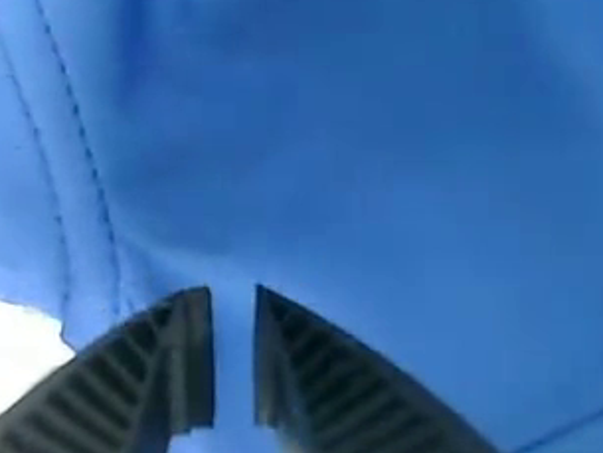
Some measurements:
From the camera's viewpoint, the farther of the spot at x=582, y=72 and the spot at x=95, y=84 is the spot at x=582, y=72.
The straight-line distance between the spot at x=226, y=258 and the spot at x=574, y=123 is 7 cm.
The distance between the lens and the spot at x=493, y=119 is 16 cm.
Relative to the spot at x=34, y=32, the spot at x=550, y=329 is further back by 3 cm.
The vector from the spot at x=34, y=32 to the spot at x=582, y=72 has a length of 9 cm.
